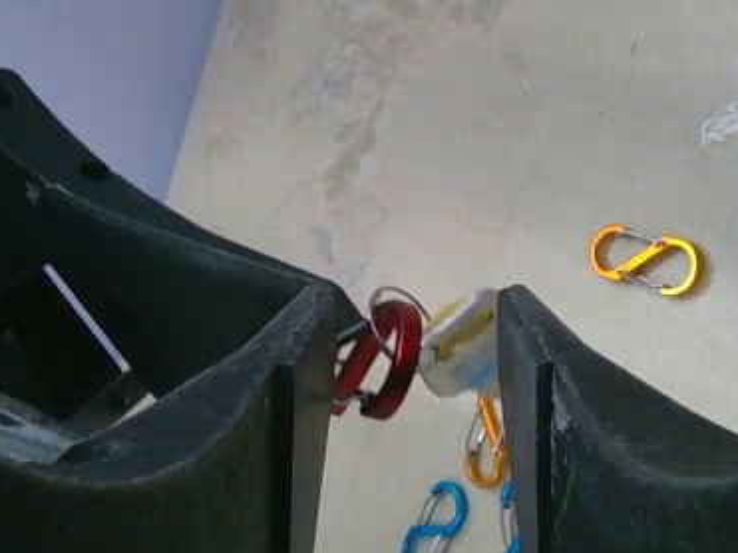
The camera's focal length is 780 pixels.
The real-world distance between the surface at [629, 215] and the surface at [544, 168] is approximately 2.2 inches.
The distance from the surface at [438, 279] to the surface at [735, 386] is 6.7 inches.
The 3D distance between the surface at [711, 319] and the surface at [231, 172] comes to 17.1 inches.
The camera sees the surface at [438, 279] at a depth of 16.0 inches.
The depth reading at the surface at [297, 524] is 4.2 inches.
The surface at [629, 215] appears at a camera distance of 12.4 inches.
